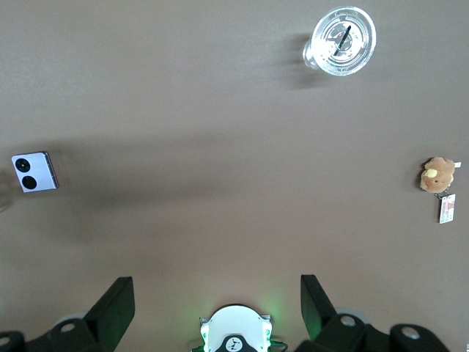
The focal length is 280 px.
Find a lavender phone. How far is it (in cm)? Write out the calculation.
Location: (34, 172)
Edges: (28, 153), (41, 190)
Size in pixels = √((41 - 28)² + (190 - 153)²) = 39 px
Actual size ≈ 8.5 cm
Depth = focal length · actual size / size in pixels = 280 · 8.5 / 39 = 61.0 cm
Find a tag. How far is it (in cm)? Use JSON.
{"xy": [447, 209], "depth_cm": 65.0}
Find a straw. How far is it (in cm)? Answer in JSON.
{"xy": [344, 39], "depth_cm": 41.6}
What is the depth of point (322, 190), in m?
0.638
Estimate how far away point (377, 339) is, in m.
0.101
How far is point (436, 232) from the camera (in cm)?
66.9
